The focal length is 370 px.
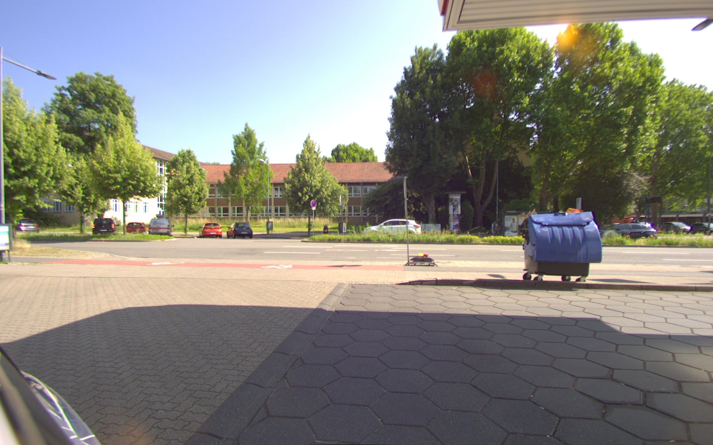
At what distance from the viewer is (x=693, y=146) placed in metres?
42.5

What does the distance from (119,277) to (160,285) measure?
289 centimetres

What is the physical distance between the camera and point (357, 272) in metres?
12.0

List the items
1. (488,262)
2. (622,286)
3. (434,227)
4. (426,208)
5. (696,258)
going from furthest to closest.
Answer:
(426,208) → (434,227) → (696,258) → (488,262) → (622,286)

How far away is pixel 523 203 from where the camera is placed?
38.8 meters

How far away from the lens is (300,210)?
31977 millimetres

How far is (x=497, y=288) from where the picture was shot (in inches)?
304

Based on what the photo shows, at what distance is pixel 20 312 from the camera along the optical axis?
6.40 meters

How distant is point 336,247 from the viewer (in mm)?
23996

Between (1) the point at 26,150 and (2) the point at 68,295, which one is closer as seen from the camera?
(2) the point at 68,295

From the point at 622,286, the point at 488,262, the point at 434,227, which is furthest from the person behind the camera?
the point at 434,227

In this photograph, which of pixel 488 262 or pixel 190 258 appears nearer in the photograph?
pixel 488 262

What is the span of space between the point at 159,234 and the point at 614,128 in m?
43.6

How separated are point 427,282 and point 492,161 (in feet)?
102

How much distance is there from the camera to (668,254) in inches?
763

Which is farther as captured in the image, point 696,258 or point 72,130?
point 72,130

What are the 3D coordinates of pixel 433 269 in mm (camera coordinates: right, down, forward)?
(2829, 1606, 12673)

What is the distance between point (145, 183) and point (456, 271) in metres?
23.4

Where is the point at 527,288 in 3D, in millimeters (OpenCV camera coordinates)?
(3645, 1345, 7646)

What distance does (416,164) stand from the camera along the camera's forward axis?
36.3m

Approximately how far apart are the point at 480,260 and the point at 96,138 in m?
50.2

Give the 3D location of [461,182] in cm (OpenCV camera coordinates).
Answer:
(1379, -467, 4607)

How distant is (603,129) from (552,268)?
3442 centimetres
